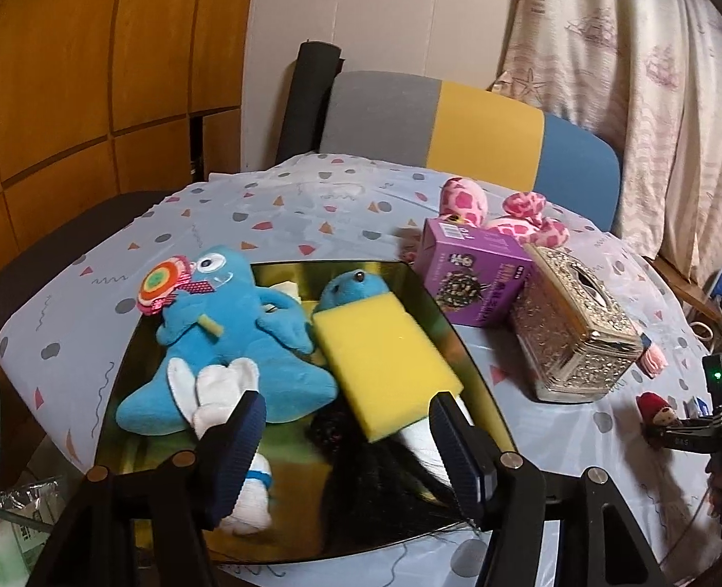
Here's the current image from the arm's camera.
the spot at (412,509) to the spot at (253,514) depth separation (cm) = 3.6
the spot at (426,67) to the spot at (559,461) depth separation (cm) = 80.1
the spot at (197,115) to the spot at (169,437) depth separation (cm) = 76.7
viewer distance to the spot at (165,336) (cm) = 20.6
